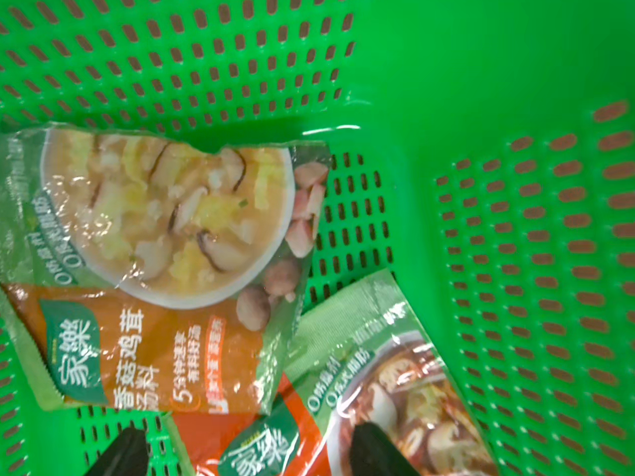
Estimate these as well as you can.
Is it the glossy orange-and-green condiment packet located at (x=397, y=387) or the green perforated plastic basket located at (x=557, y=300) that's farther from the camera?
the glossy orange-and-green condiment packet
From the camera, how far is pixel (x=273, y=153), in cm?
approx. 14 centimetres
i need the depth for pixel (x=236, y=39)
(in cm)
approx. 11 centimetres
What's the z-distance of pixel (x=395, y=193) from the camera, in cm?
approx. 18 centimetres
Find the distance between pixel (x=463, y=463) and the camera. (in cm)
approx. 16 centimetres
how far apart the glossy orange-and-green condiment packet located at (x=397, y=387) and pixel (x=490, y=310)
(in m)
approx. 0.05 metres
